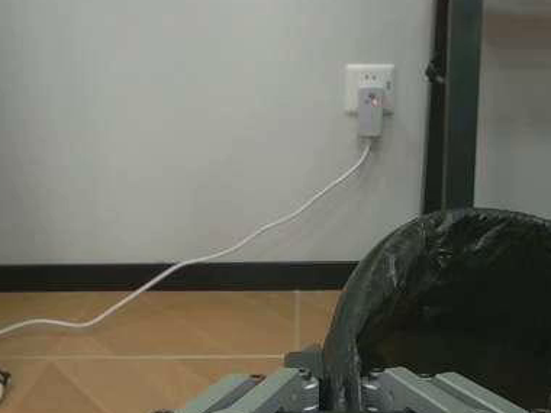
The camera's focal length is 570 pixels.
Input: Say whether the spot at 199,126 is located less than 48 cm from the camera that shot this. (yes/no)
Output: no
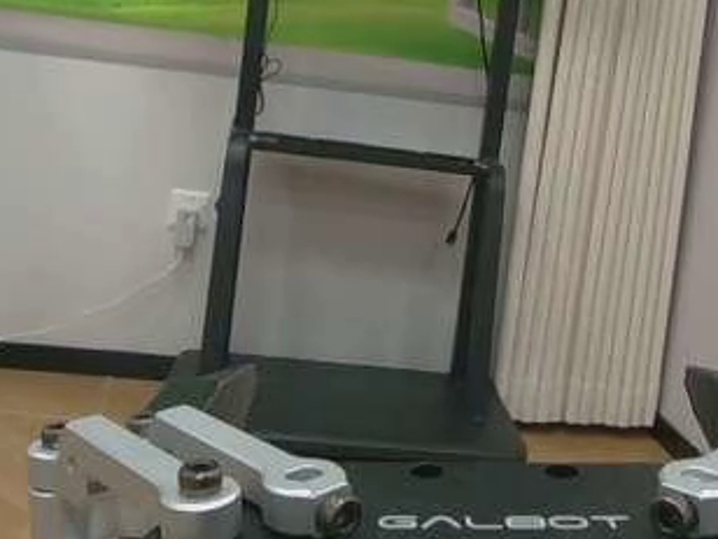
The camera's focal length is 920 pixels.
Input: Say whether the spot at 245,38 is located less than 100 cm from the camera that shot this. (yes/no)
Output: no
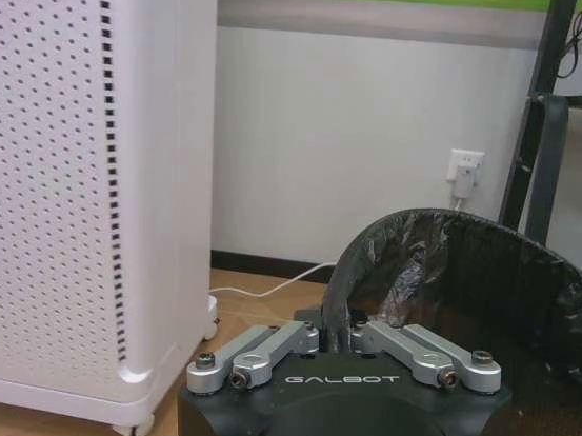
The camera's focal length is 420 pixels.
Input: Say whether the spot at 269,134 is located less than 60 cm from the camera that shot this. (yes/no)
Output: no
